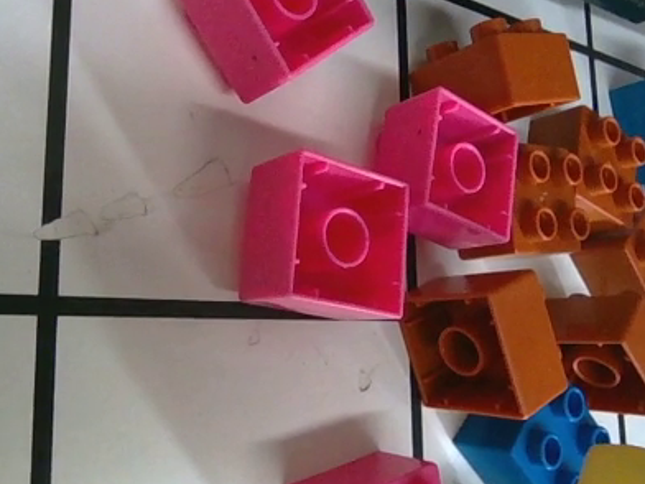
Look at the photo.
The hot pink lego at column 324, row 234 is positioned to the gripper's right.
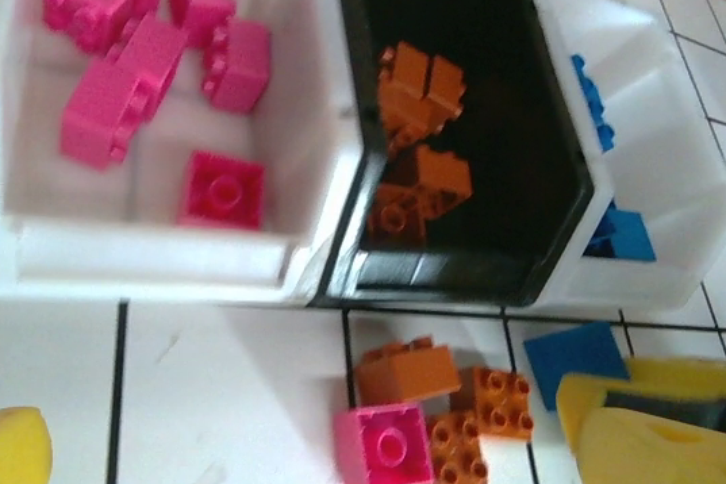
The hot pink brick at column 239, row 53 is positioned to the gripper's left.
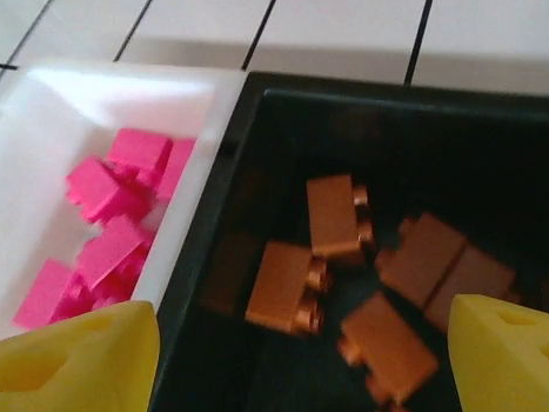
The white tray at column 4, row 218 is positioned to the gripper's left.
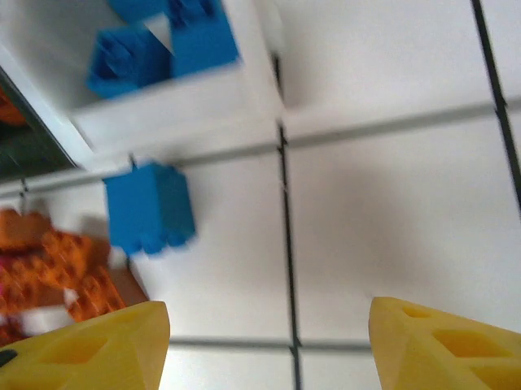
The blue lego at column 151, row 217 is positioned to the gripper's left.
